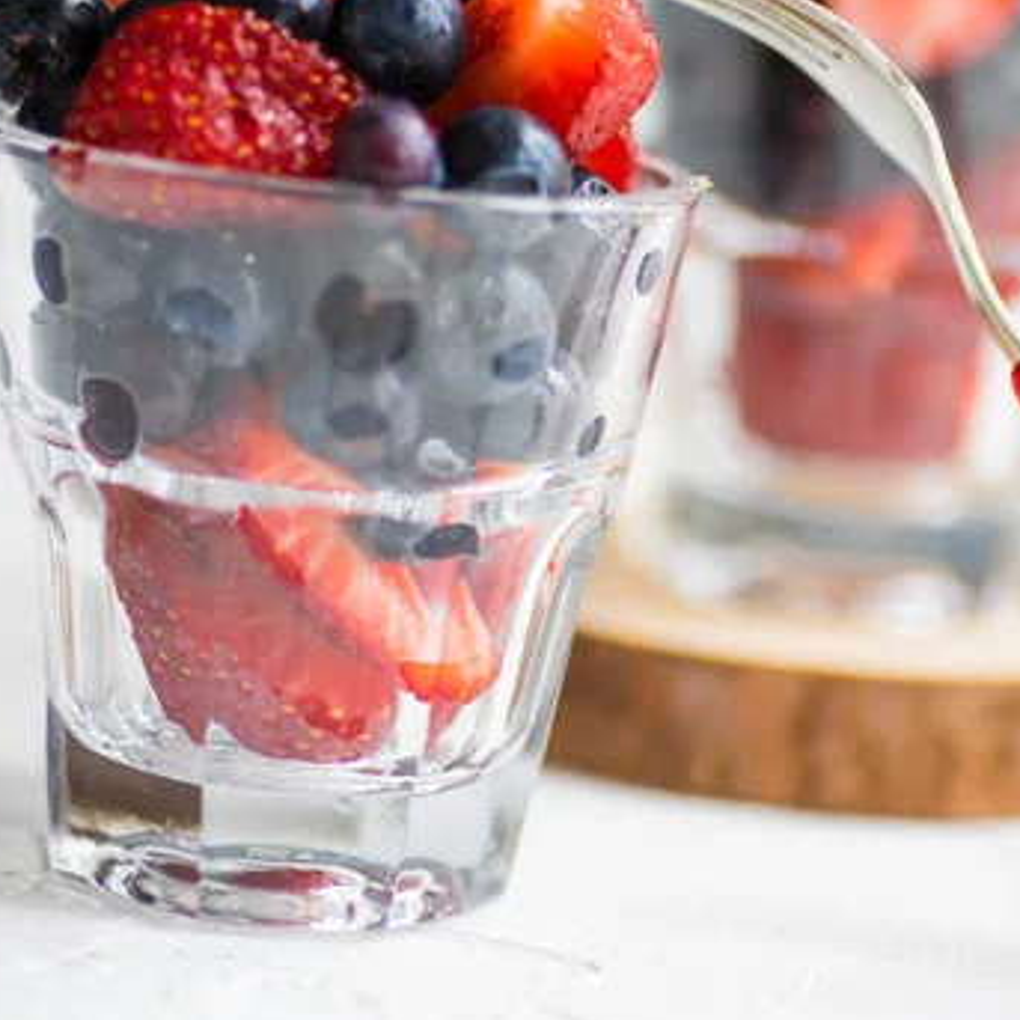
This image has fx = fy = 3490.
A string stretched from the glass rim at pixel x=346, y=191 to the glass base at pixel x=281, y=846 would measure 7.7 cm.
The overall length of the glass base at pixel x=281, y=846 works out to 5.1 cm.
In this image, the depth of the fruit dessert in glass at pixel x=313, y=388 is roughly 36.0 cm.
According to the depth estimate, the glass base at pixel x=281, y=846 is 38.2 cm from the camera.
